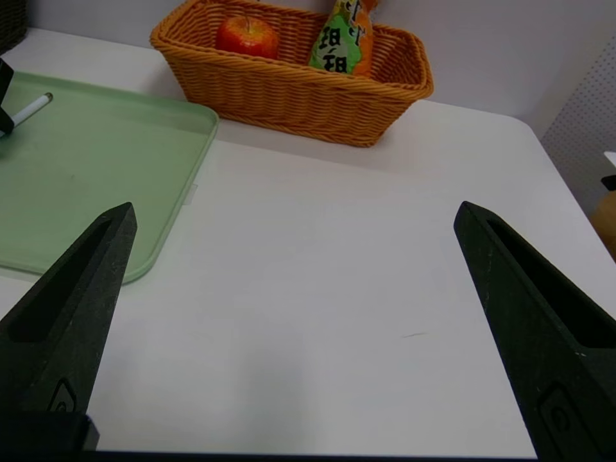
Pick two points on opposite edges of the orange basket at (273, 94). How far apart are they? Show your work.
Actual size ≈ 27.0 cm
Edges: (152, 44), (425, 96)
Size in the image = √((425 − 152)² + (96 − 44)²) = 278 px
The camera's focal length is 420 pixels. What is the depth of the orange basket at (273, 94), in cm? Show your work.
Depth = focal length × actual size / size in the image = 420 × 27.0 / 278 = 40.8 cm
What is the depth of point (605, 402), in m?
0.068
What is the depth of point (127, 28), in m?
0.601
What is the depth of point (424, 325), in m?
0.306
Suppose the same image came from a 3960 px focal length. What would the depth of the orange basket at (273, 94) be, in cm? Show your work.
Depth = focal length × actual size / size in the image = 3960 × 27.0 / 278 = 384.6 cm
